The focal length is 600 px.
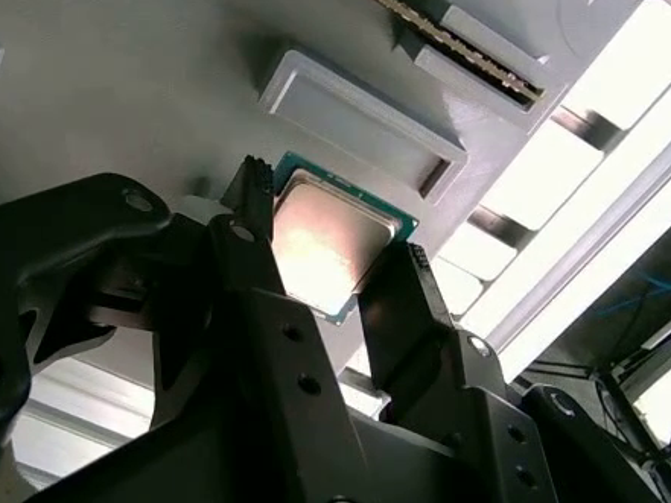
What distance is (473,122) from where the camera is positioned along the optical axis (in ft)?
0.577

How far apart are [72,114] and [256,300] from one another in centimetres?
11.2

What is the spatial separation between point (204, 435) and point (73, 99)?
129 millimetres

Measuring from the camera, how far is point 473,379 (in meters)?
0.109

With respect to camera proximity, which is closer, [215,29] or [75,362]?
[215,29]

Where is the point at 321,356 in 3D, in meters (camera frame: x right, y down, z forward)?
(-0.002, 0.015, 0.087)

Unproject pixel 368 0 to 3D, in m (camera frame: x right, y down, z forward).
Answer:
(0.008, -0.065, 0.159)

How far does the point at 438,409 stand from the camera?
0.108 metres

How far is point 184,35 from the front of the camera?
6.29 inches

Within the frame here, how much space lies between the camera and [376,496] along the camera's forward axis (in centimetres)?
6.9

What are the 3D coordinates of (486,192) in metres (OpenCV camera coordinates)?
(0.046, -0.018, 0.189)

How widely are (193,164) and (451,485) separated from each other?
0.125 meters

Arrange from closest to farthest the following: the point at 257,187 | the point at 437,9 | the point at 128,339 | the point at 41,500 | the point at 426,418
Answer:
1. the point at 41,500
2. the point at 426,418
3. the point at 257,187
4. the point at 437,9
5. the point at 128,339

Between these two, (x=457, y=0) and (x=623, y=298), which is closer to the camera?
(x=457, y=0)

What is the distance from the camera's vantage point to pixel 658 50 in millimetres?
177

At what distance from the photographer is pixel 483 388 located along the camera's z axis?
0.353ft

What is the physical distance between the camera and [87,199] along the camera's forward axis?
0.323ft

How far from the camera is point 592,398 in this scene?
129.4 cm

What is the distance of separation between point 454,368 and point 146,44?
0.382 feet

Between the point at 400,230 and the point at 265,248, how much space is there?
0.049 metres

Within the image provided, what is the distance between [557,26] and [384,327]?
9.2 cm

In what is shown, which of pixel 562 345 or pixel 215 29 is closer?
pixel 215 29

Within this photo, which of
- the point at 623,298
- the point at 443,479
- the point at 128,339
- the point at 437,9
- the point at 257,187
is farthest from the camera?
the point at 623,298
